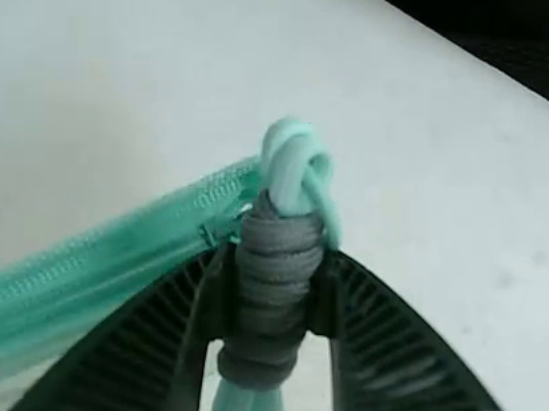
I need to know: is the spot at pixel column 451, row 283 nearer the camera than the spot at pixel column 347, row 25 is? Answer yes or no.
yes
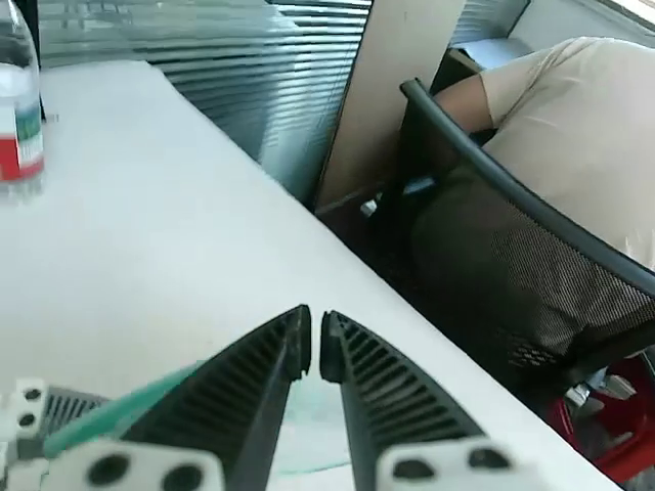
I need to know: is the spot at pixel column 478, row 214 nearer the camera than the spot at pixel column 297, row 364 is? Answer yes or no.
no
